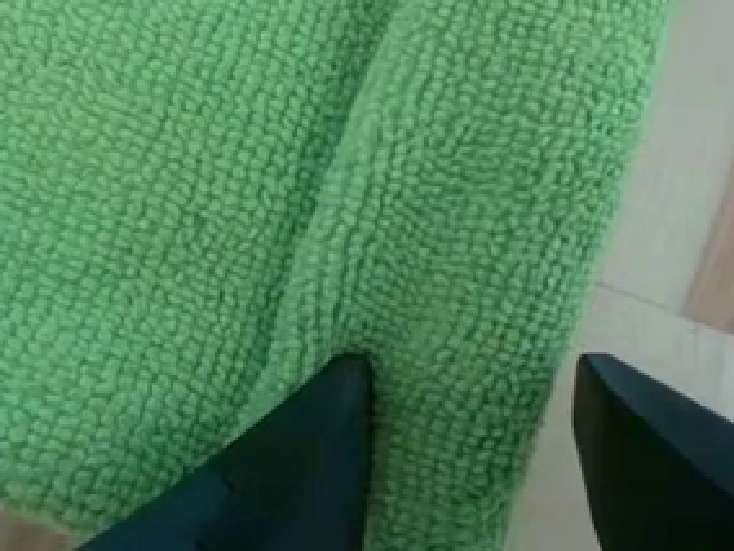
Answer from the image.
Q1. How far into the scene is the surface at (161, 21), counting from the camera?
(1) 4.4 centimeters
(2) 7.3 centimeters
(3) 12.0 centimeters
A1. 3

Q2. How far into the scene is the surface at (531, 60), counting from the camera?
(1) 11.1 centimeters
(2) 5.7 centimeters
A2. 1

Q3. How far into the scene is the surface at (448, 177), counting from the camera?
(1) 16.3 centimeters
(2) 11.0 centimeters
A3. 2

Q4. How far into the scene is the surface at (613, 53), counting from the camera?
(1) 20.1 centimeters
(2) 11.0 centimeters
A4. 2

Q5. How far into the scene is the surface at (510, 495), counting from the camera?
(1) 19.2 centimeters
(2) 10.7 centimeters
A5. 2

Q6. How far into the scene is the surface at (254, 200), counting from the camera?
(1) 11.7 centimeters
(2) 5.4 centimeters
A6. 1

